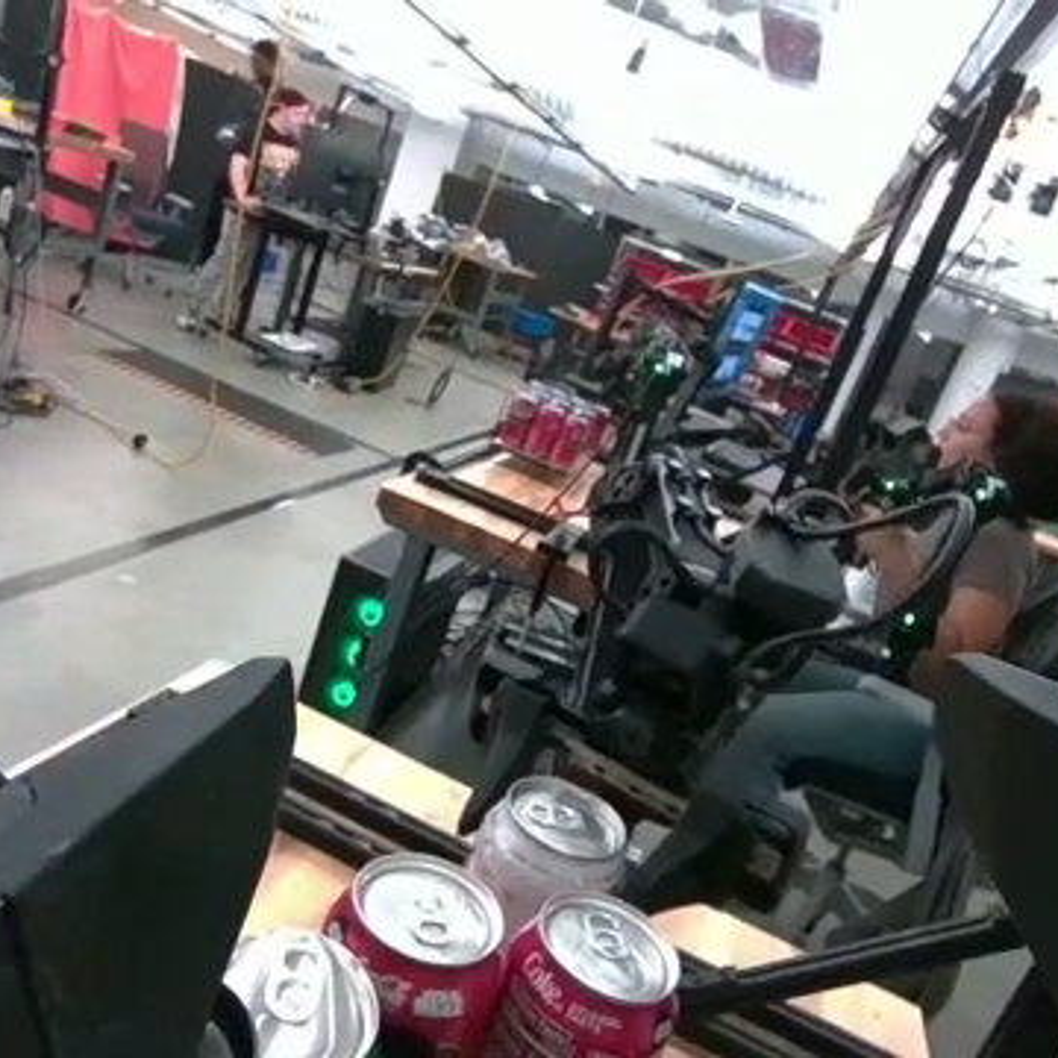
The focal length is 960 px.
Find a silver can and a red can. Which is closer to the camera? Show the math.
Silver can: pixel (548, 841), depth ≈ 40.3 cm
Red can: pixel (595, 968), depth ≈ 33.5 cm
Depths: 33.5 < 40.3
Closer: red can
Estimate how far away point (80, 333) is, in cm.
506.6
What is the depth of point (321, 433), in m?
5.01
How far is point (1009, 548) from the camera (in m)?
1.84
